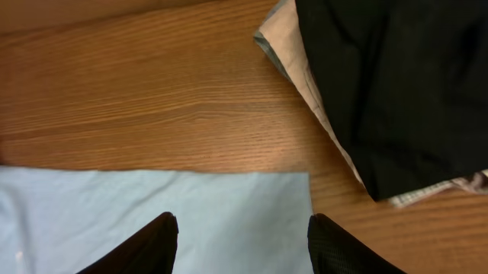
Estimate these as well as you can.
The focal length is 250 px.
**How far does the hand need to go straight ahead to be even with the black garment at [397, 52], in metres? Just the number.**
0.087

**For alignment with the black garment at [397, 52], what lateral step should the arm take, in metres? Just the number. Use signs: + is right.**
0.095

**Given the wrist camera frame, should the end effector be moved up or down to point directly at the black garment at [397, 52]?**
up

